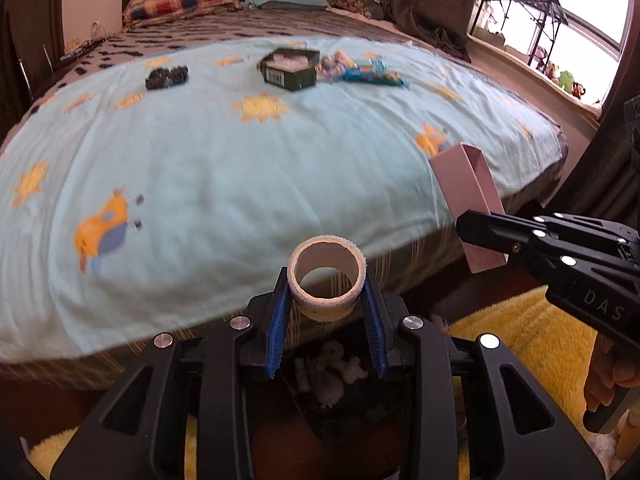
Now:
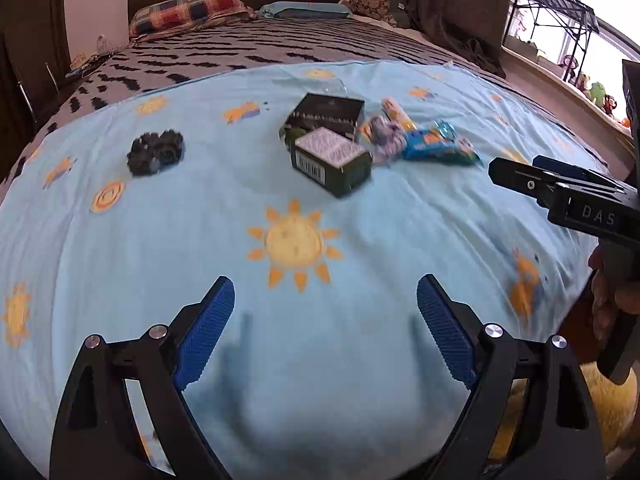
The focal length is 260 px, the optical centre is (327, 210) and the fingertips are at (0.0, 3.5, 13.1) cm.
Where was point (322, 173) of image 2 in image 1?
[282, 77]
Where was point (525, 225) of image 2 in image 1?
[437, 115]
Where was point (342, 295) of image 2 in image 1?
[288, 125]
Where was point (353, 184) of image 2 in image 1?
[303, 86]
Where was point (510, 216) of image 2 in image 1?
[424, 109]
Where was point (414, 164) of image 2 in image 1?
[351, 83]
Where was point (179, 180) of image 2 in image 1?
[185, 90]
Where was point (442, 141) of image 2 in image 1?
[373, 71]
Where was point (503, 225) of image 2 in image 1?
[416, 111]
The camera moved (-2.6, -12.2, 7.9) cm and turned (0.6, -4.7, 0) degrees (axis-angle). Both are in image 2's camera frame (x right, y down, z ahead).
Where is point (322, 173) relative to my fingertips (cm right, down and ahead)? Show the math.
In image 1: (282, 77)
Lens distortion: too large to triangulate
Depth by eye ~ 19.7 cm
Right of the camera = (x - centre x) * depth / focal length = (322 - 327) * 19.7 / 260 = -0.4 cm
Down from the camera = (y - centre y) * depth / focal length = (173 - 210) * 19.7 / 260 = -2.8 cm
From the fingertips = (right, down, depth) - fingertips = (-0.4, -2.8, 19.7) - (0.0, 3.5, 13.1) = (-0.4, -6.3, 6.6) cm
Between the fingers? no
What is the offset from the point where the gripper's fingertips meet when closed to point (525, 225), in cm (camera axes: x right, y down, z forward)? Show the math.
In image 1: (437, 115)
Lens distortion: too large to triangulate
Depth by eye ~ 18.4 cm
Right of the camera ~ 18.0 cm
Down from the camera ~ 1.4 cm
From the fingertips = (right, down, depth) - fingertips = (18.0, 1.4, 18.4) - (0.0, 3.5, 13.1) = (18.0, -2.1, 5.3) cm
Between the fingers? no
